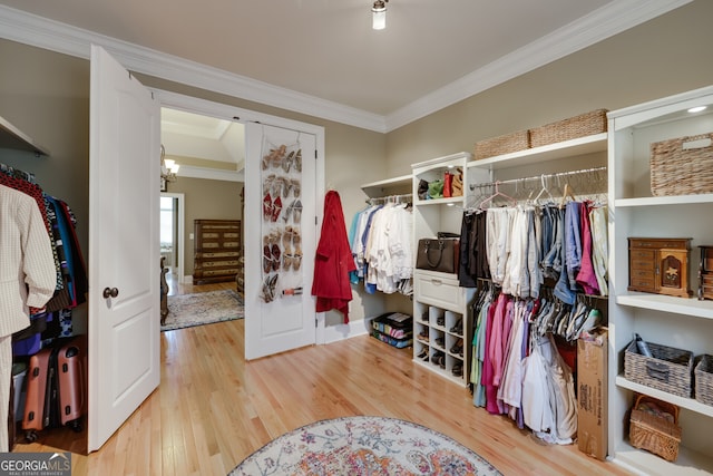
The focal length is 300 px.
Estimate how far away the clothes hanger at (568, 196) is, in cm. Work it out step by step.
Endpoints: (565, 183), (565, 205)
True size ≈ 13.8 cm
Apparent size = 205 − 183 = 22 px
Depth = focal length × true size / apparent size = 300 × 13.8 / 22 = 188.2 cm
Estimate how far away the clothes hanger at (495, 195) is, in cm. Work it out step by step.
Endpoints: (480, 202), (515, 202)
True size ≈ 29.6 cm
Apparent size = 515 − 480 = 35 px
Depth = focal length × true size / apparent size = 300 × 29.6 / 35 = 253.7 cm
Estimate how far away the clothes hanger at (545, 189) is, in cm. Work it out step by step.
Endpoints: (551, 175), (535, 204)
True size ≈ 24.8 cm
Apparent size = √((551 − 535)² + (204 − 175)²) = 33 px
Depth = focal length × true size / apparent size = 300 × 24.8 / 33 = 225.5 cm
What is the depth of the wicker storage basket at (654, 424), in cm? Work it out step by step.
Endpoints: (637, 394), (675, 462)
True size ≈ 43.1 cm
Apparent size = √((675 − 637)² + (462 − 394)²) = 78 px
Depth = focal length × true size / apparent size = 300 × 43.1 / 78 = 165.8 cm
